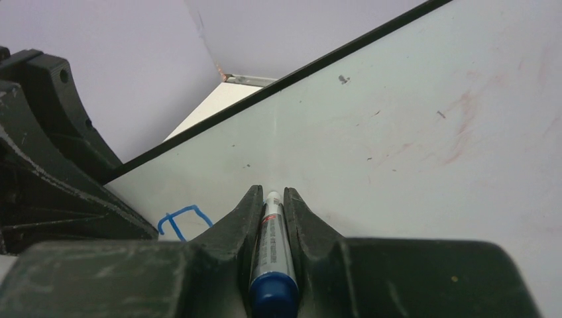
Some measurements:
the surface at <318, 202> distance from lens - 197 millimetres
the blue-ended marker pen at <272, 245> distance from lens - 91 millimetres
sensor-to-surface at <24, 29> distance - 518 millimetres
the surface at <539, 193> camera distance - 203 millimetres
sensor-to-surface at <402, 184> distance - 197 millimetres
depth at the surface at <30, 148> - 138 millimetres
more distant: the surface at <529, 238> or the surface at <248, 136> - The surface at <529, 238>
